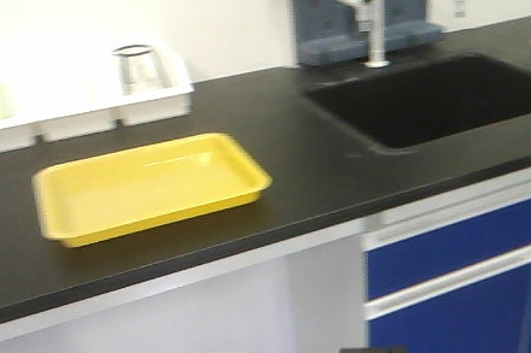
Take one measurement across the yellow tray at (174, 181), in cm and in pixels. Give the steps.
Physical span ≈ 33.3 cm
Edge pixels: (39, 211), (256, 164)
Span in pixels = sqrt((256 - 39)^2 + (211 - 164)^2) = 222 px
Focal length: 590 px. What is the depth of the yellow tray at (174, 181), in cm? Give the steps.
Depth = focal length * physical span / span in pixels = 590 * 33.3 / 222 = 88.5 cm
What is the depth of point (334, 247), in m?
1.061
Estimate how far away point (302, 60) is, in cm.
148.7
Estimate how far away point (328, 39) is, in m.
1.514
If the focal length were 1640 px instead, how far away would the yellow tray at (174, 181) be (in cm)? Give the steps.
Depth = focal length * physical span / span in pixels = 1640 * 33.3 / 222 = 246.0 cm
